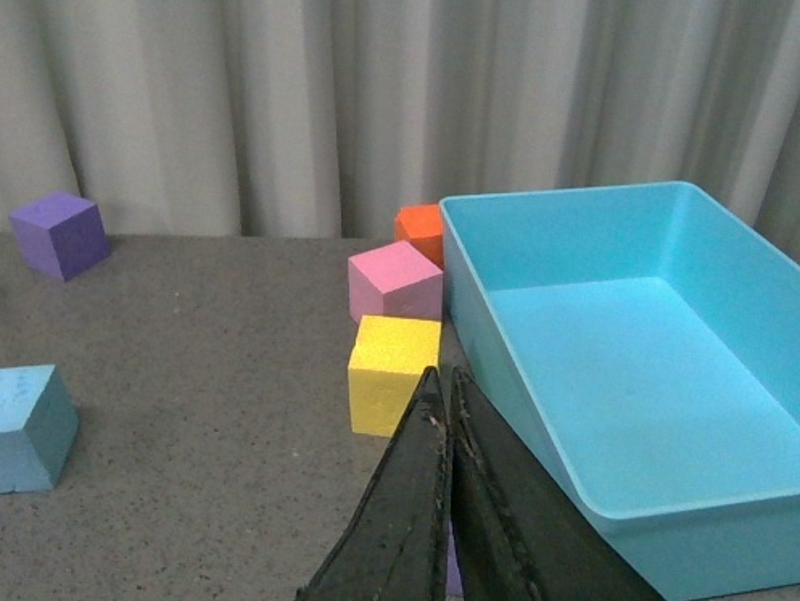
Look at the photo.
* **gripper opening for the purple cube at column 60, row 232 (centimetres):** 9
